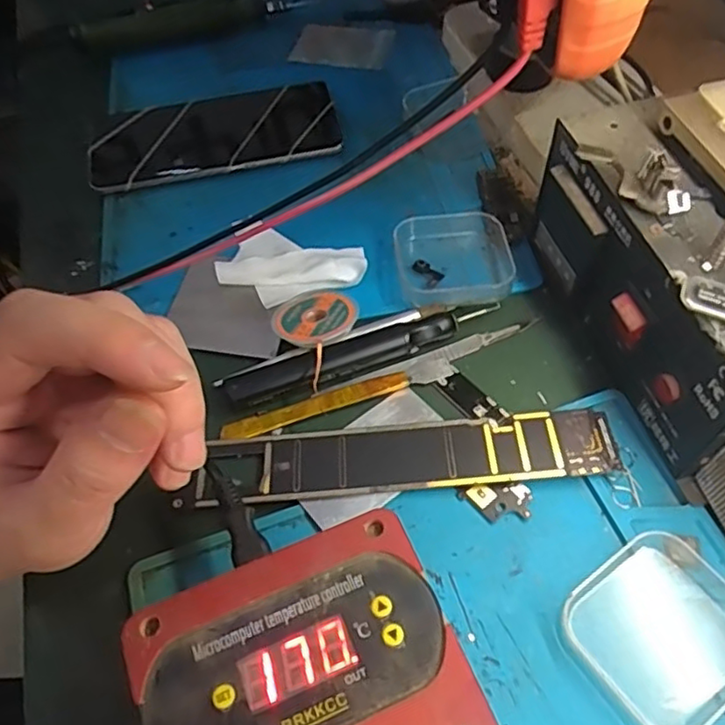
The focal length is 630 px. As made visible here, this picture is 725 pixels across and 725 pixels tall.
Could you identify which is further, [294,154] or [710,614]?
[294,154]

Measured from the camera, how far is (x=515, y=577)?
10.41 inches

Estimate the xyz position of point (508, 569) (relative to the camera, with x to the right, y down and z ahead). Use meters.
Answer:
(0.064, 0.090, 0.266)

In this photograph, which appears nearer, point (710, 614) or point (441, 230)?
point (710, 614)

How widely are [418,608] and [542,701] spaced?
0.08 meters

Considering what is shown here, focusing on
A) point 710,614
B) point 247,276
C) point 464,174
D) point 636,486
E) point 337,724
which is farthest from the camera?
point 464,174

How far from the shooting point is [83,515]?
17.9cm

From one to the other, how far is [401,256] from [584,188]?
0.11 m

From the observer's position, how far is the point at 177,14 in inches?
19.87

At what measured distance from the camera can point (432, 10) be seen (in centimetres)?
50.6

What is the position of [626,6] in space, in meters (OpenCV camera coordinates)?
(0.090, -0.121, 0.215)

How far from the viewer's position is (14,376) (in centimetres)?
16.9

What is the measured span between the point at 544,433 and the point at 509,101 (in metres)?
0.24

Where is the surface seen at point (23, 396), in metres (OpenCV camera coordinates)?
(-0.095, 0.010, 0.179)

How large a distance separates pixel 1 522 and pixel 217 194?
0.902ft

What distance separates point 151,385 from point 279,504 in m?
0.14

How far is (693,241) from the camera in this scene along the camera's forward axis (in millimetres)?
254

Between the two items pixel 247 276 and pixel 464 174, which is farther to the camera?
pixel 464 174

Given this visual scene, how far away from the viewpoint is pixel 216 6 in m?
0.51

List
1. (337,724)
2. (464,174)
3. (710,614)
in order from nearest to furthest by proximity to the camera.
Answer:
1. (337,724)
2. (710,614)
3. (464,174)

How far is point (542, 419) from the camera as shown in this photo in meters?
0.30

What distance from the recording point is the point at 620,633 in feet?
0.81

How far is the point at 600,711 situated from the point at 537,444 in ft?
0.37
